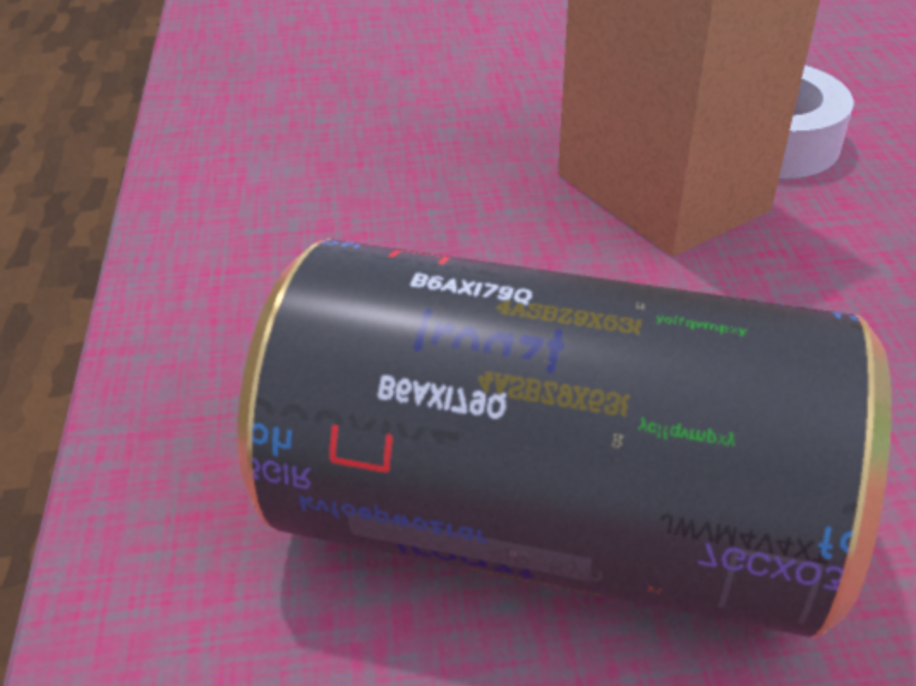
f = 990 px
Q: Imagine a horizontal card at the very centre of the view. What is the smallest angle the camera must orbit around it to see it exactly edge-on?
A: 42 deg
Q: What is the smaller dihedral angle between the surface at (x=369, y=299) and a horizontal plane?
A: 8 deg
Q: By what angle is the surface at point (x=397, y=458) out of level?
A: 62 deg
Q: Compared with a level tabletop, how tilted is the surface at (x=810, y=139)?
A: 90 deg
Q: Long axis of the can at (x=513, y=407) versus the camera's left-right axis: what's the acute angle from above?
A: 14 deg
